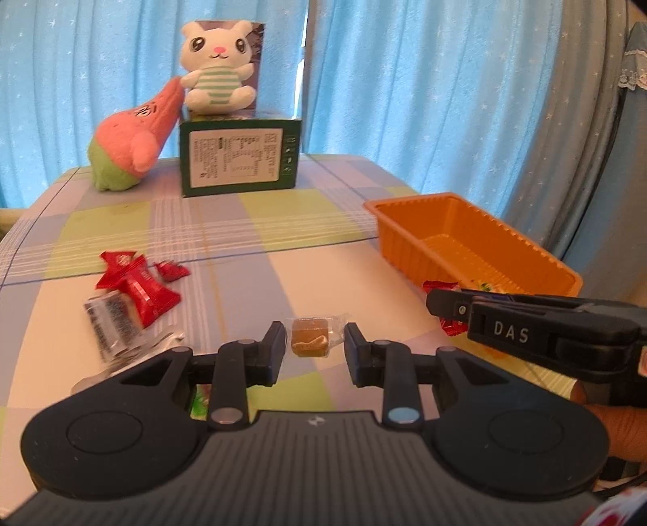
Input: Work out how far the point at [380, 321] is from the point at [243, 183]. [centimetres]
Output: 32.4
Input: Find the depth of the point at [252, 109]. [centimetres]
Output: 52.5
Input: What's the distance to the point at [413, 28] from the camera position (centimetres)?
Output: 63.0
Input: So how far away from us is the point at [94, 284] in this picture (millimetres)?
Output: 270
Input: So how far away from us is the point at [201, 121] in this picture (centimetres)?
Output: 40.3
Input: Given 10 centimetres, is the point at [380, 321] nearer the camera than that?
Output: No
